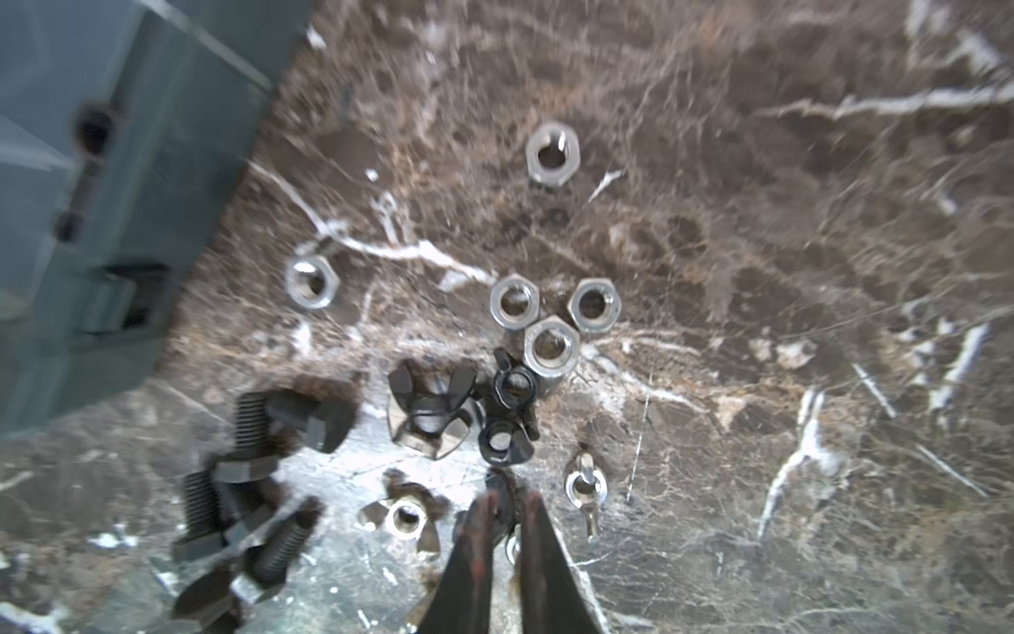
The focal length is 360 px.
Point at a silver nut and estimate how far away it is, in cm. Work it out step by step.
Position in the image: (551, 150)
Edges: (526, 157), (579, 152)
Size in pixels = √((579 − 526)² + (157 − 152)²) = 53 px
True size ≈ 2.2 cm
Distance = focal length × true size ÷ size in pixels = 360 × 2.2 ÷ 53 = 14.9 cm
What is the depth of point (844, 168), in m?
0.15
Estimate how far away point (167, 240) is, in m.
0.14
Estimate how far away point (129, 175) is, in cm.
11.4
